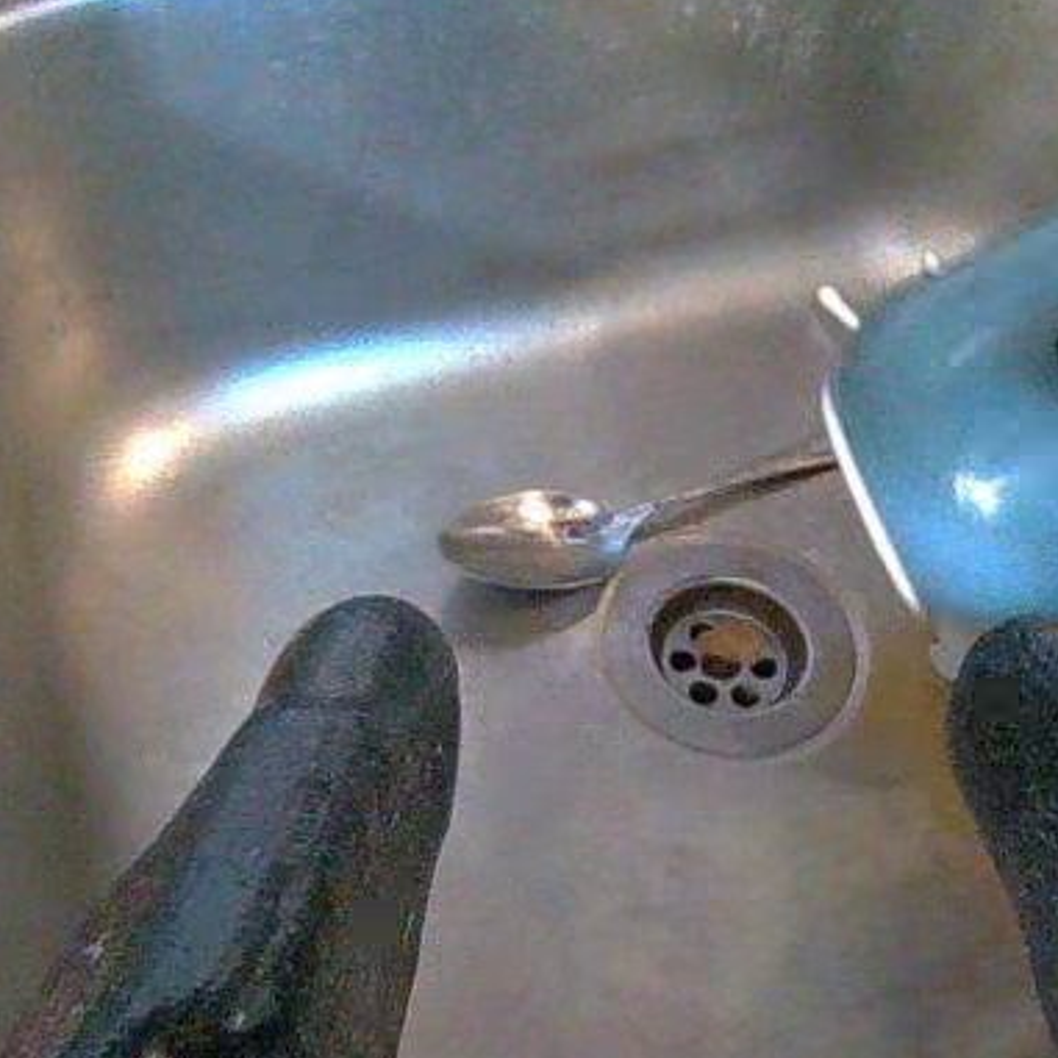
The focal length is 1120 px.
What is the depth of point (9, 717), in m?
0.231
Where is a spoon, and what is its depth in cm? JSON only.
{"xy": [542, 540], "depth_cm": 35.9}
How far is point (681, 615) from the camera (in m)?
0.373
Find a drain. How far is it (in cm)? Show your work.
Pixel: (726, 642)
Endpoints: (603, 649), (856, 649)
Apparent size = 856 - 603 = 253 px
Real size ≈ 8.1 cm
Depth = focal length * real size / apparent size = 1120 * 8.1 / 253 = 35.9 cm
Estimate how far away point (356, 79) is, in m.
0.317
